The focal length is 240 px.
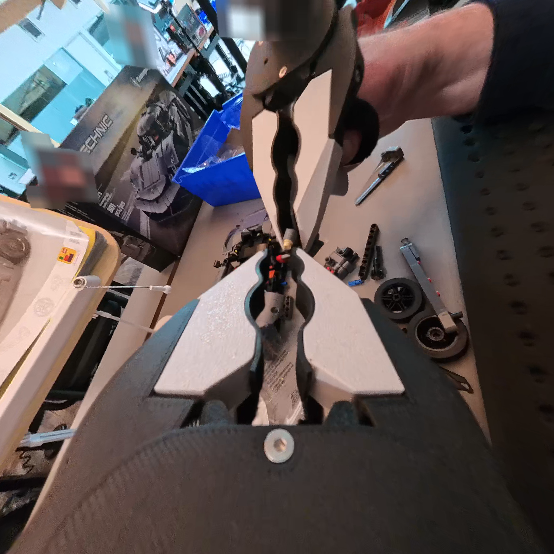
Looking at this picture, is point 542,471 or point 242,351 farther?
point 542,471

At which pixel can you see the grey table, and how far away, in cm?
(409, 212), 27.4 cm

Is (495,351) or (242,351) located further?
(495,351)

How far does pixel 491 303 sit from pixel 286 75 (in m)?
0.214

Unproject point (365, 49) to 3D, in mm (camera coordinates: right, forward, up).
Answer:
(64, 172, 162)

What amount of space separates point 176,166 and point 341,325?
24.60 inches

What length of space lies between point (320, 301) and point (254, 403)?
21.9cm

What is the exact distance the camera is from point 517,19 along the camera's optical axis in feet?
0.575

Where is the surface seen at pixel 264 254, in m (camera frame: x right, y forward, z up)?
(-0.006, 0.125, 0.011)

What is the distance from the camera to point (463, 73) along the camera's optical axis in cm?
19.8

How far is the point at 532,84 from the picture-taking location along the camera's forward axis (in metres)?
0.196

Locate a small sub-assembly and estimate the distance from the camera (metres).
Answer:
[341,262], 0.279 metres

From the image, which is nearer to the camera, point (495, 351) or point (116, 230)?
point (495, 351)

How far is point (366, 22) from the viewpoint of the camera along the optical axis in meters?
1.449

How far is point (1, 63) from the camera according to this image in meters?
4.612

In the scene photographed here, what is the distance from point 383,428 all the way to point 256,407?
0.239 meters

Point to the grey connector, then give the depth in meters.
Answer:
[289,236], 0.148 meters

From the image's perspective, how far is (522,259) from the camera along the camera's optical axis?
179 mm

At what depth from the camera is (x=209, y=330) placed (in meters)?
0.081

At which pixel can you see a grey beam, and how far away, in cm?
(421, 275), 22.2 cm

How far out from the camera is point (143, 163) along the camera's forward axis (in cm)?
51.5

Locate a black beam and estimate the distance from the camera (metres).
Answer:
(368, 250), 0.279 metres
